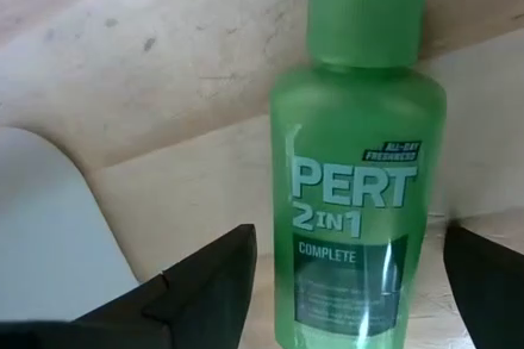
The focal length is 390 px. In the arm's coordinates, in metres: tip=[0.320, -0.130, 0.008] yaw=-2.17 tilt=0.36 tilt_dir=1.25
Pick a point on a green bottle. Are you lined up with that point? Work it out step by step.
Green bottle: pixel (356, 107)
Where the gripper would land: (352, 242)
Gap right in the image ≈ 0.005 m
Gap up in the image ≈ 0.044 m
Image right, in the arm's axes = (cos(yaw), sin(yaw)) = (cos(-2.17), sin(-2.17)) = (-0.564, -0.826)
Image up, in the arm's axes = (-sin(yaw), cos(yaw)) = (0.826, -0.564)
Move = gap right × image right + gap up × image up = 0.005 × (-0.564, -0.826) + 0.044 × (0.826, -0.564) = (0.034, -0.029) m
Target = tip + move = (0.320, -0.130) + (0.034, -0.029) = (0.354, -0.159) m
Length of the move = √(0.034² + (-0.029)²) = 0.045 m
Lined up (within 0.02 m)? 0.045 ≥ 0.02, so no
